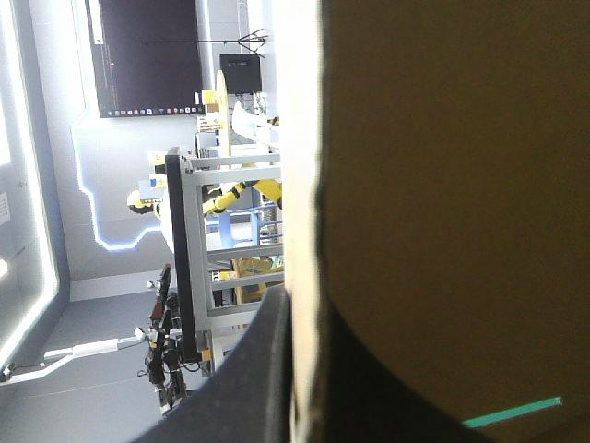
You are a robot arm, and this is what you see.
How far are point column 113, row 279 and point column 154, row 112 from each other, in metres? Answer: 2.29 metres
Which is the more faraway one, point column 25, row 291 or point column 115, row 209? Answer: Point column 115, row 209
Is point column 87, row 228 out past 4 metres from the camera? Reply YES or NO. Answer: YES
